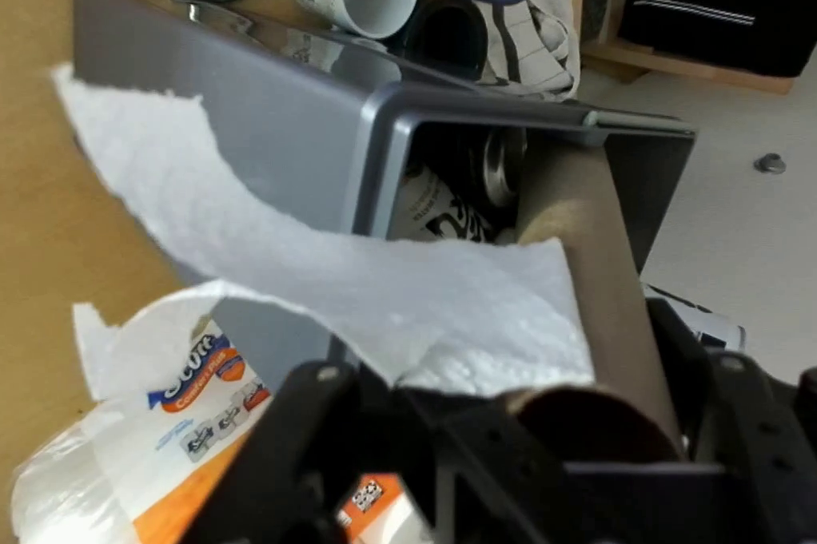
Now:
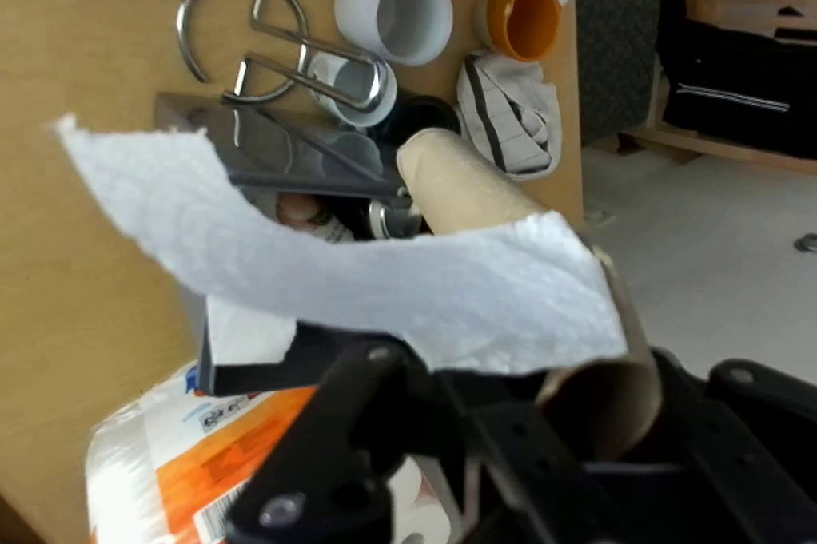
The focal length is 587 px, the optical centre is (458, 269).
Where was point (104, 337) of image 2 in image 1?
[21, 349]
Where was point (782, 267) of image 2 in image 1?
[747, 190]
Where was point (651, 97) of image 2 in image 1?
[606, 9]
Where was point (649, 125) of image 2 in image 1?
[601, 40]
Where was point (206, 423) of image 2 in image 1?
[191, 449]
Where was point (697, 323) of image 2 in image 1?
[676, 254]
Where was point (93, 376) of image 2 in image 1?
[9, 403]
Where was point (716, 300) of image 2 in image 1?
[690, 229]
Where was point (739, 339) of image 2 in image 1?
[721, 268]
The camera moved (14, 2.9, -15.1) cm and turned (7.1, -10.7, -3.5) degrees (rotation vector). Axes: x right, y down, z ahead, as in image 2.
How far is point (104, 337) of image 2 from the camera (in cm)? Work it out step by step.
Same point in image 1: (21, 349)
Lens distortion: small
With the camera's turn undone = (21, 349) rotated by (-7.1, 10.7, 3.5) degrees = (160, 390)
Parallax in x = 160 - 104 = 56 px
Pixels from centre = 160 - 458 = -298 px
Depth = (focal length · move right - pixels from centre · move ahead) / parallax = (587 · 14 - (-298) · (-15.1)) / 56 = (8218 - 4499.8) / 56 = 3718.2 / 56 = 66.4 cm
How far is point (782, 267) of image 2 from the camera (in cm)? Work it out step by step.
Same point in image 1: (747, 190)
Lens distortion: small
With the camera's turn undone = (747, 190) rotated by (-7.1, 10.7, 3.5) degrees = (899, 282)
Parallax in x = 899 - 782 = 117 px
Pixels from centre = 899 - 458 = 441 px
Depth = (focal length · move right - pixels from centre · move ahead) / parallax = (587 · 14 - 441 · (-15.1)) / 117 = (8218 - (-6659.1)) / 117 = 14877.1 / 117 = 127.2 cm
